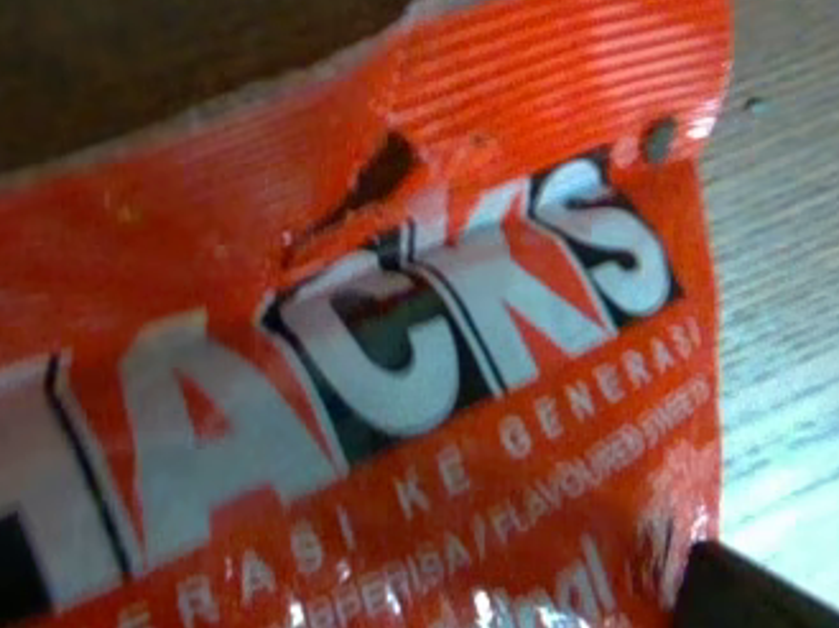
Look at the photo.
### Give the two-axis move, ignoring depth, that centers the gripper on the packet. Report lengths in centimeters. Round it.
left 1 and up 3

